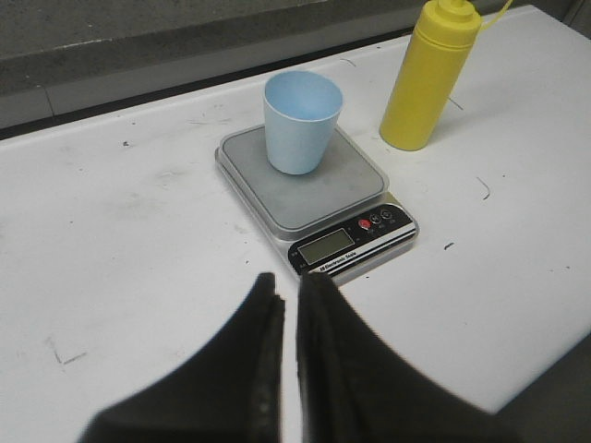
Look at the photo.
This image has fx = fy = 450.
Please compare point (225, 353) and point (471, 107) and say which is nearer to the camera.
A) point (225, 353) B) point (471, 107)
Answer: A)
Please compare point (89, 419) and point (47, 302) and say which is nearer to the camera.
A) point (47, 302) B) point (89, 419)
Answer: B)
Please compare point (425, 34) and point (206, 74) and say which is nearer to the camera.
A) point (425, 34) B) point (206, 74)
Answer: A)
